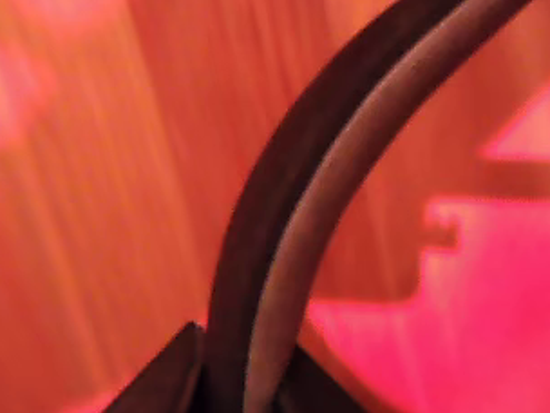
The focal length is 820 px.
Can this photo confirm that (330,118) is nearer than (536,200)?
Yes

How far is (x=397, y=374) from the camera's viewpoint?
225 millimetres

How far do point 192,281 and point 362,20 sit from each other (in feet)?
0.265

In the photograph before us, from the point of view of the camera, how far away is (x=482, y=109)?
21.1 cm

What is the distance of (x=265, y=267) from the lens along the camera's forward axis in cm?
10.0

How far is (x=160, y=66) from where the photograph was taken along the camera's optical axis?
0.208m

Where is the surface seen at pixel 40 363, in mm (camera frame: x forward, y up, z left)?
(225, -43, 65)

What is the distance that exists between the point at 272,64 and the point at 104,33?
4.4 centimetres

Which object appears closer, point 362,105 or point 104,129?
point 362,105

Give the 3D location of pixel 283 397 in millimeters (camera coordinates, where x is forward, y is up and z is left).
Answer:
(106, -24, -1)

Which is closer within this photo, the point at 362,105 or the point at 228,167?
the point at 362,105

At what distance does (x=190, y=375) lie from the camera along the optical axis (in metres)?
0.110

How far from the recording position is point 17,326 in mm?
223

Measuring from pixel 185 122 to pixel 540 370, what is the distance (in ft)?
0.373

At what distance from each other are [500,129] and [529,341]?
57 mm

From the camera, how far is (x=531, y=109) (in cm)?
21.1

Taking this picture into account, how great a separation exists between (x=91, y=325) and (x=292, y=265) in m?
0.135

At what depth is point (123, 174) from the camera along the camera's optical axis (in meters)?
0.214

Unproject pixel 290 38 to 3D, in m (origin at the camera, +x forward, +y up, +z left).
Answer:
(0.207, 0.042, -0.004)

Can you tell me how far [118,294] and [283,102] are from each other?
0.223 feet

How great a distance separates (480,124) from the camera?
0.694ft
